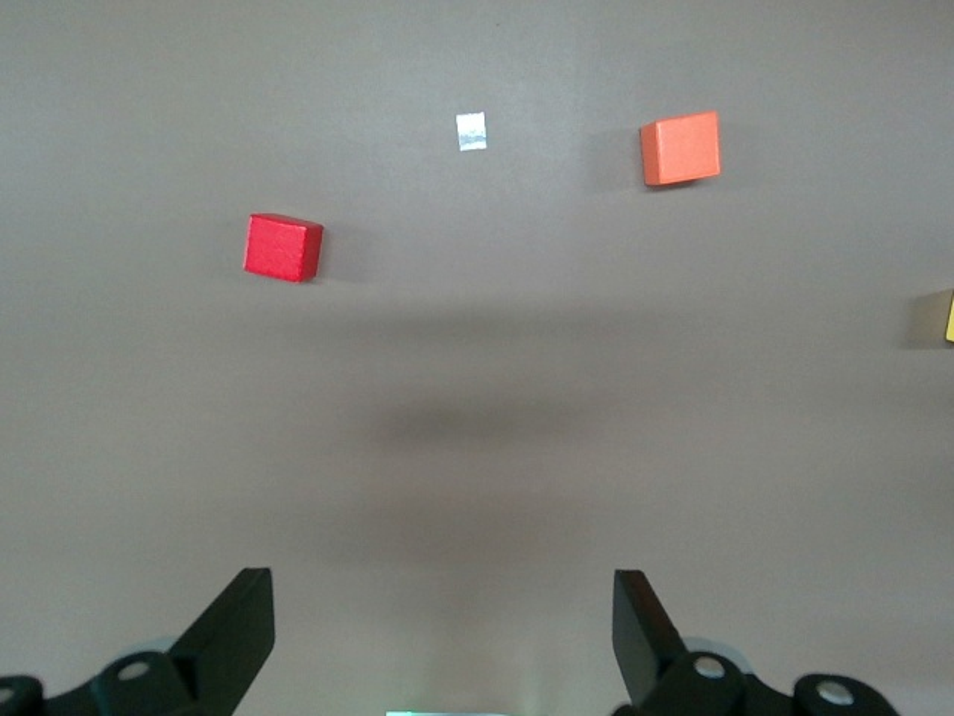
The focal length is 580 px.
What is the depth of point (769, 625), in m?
0.64
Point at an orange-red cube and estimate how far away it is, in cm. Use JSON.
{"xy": [680, 148], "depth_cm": 46.5}
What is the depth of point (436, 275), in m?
0.54
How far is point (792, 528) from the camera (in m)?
0.61
